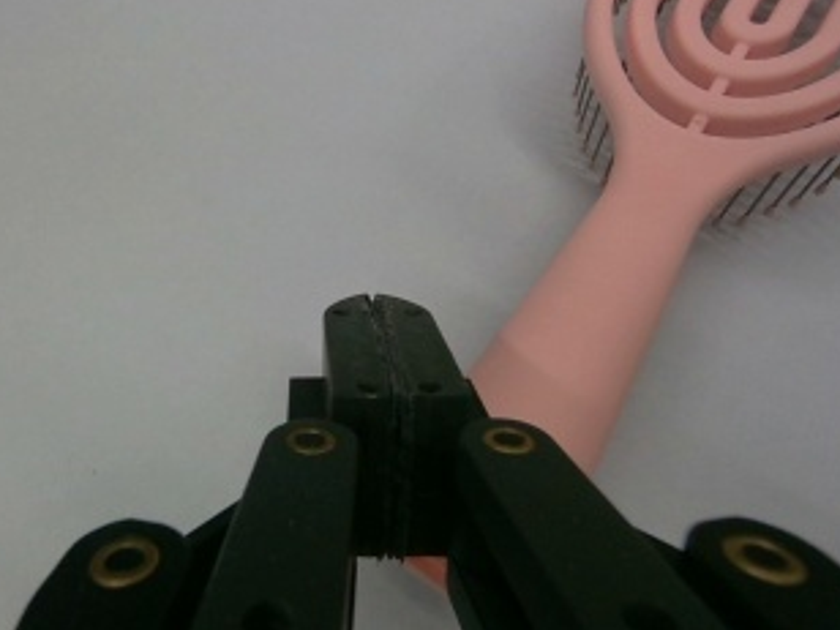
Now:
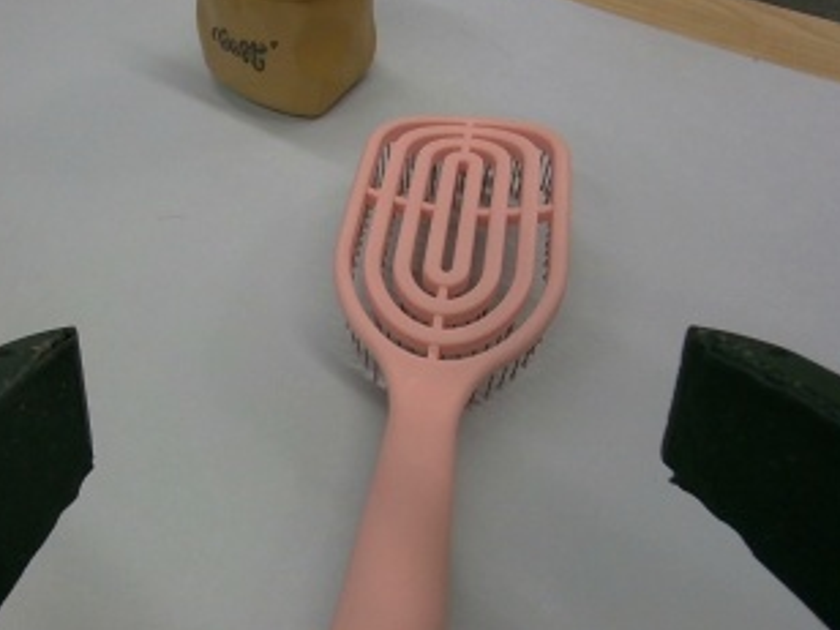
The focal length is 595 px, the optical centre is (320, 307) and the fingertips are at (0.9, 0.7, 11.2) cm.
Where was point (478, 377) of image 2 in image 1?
[759, 164]
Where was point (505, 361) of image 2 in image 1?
[811, 154]
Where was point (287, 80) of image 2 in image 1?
out of view
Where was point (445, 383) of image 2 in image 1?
[704, 162]
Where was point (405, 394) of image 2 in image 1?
[639, 164]
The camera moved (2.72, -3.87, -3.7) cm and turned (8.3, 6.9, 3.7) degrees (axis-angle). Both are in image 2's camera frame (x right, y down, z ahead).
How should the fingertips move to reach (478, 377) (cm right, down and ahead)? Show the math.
Same point in image 1: (759, 164)
Lens distortion: small
Corrected for the turn = (759, 164) rotated by (-8.3, -6.9, -3.7) degrees = (641, 237)
Disparity in x = 641 - 478 = 163 px
Pixels from centre = 641 - 320 = 321 px
Depth = (focal length * move right - pixels from centre * move ahead) / disparity = (595 * 2.72 - 321 * (-3.7)) / 163 = (1618.4 - (-1187.7)) / 163 = 2806.1 / 163 = 17.2 cm
Right of the camera = (x - centre x) * depth / focal length = (478 - 320) * 17.2 / 595 = 4.6 cm
Down from the camera = (y - centre y) * depth / focal length = (377 - 307) * 17.2 / 595 = 2.0 cm
Offset = (right, down, depth) - fingertips = (4.6, 2.0, 17.2) - (0.9, 0.7, 11.2) = (3.7, 1.3, 6.0) cm
Between the fingers? no
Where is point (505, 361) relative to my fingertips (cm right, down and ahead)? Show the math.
Same point in image 1: (811, 154)
Lens distortion: small
Corrected for the turn = (811, 154) rotated by (-8.3, -6.9, -3.7) degrees = (683, 226)
Disparity in x = 683 - 505 = 178 px
Pixels from centre = 683 - 320 = 363 px
Depth = (focal length * move right - pixels from centre * move ahead) / disparity = (595 * 2.72 - 363 * (-3.7)) / 178 = (1618.4 - (-1343.1)) / 178 = 2961.5 / 178 = 16.6 cm
Right of the camera = (x - centre x) * depth / focal length = (505 - 320) * 16.6 / 595 = 5.2 cm
Down from the camera = (y - centre y) * depth / focal length = (361 - 307) * 16.6 / 595 = 1.5 cm
Offset = (right, down, depth) - fingertips = (5.2, 1.5, 16.6) - (0.9, 0.7, 11.2) = (4.3, 0.8, 5.4) cm
Between the fingers? no
